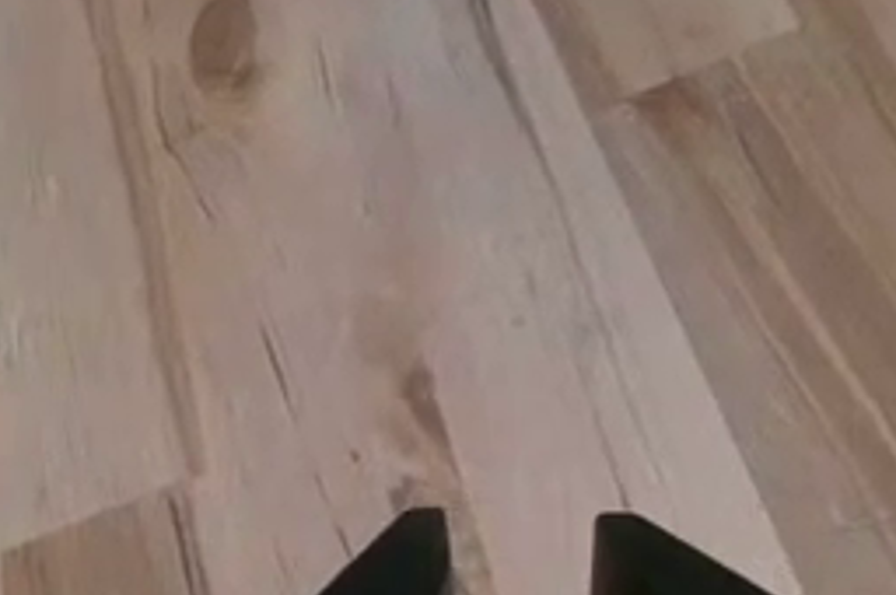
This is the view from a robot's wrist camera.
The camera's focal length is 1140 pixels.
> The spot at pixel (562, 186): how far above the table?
Its height is 0.0 cm.
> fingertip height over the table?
The drop is 7.3 cm.
